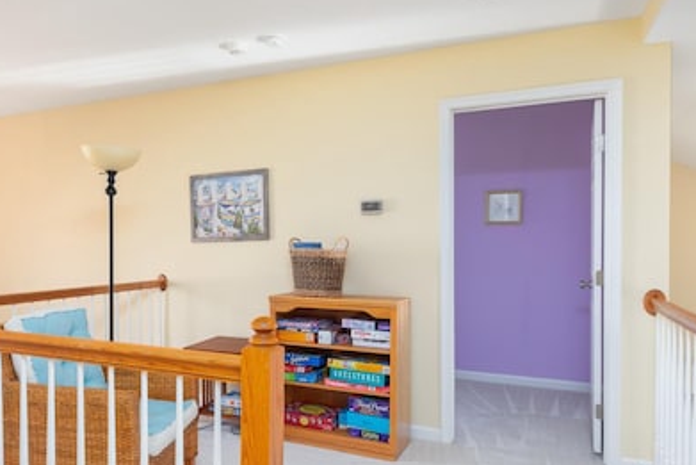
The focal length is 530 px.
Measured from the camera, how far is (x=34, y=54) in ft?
10.6

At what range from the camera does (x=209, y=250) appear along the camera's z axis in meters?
3.91

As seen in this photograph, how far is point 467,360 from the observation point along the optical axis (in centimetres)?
486

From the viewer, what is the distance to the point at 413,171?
3.40 m

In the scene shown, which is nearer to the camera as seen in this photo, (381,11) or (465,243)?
(381,11)

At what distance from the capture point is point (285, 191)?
369cm

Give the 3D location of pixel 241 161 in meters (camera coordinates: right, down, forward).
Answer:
(-0.78, -0.51, 3.81)

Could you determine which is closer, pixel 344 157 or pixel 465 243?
pixel 344 157

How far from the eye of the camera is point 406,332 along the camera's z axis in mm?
3238

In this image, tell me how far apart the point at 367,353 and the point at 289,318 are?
546 millimetres

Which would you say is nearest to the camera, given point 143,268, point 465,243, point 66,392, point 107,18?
point 66,392

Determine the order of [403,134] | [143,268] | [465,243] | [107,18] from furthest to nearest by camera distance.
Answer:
[465,243] > [143,268] > [403,134] > [107,18]

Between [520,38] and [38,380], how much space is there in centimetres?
310

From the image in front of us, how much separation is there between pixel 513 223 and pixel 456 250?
0.53m

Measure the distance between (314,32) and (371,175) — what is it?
93cm

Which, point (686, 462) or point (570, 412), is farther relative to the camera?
point (570, 412)

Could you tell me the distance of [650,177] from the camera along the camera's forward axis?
3.00 metres

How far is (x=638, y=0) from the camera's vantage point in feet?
9.38

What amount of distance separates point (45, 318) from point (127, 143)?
2.07 m

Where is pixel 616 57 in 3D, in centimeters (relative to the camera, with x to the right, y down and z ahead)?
(141, -92, 307)

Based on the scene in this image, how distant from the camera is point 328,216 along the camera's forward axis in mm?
3601

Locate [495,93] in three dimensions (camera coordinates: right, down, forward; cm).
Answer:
(83, -80, 325)

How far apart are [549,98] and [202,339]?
2.79 m
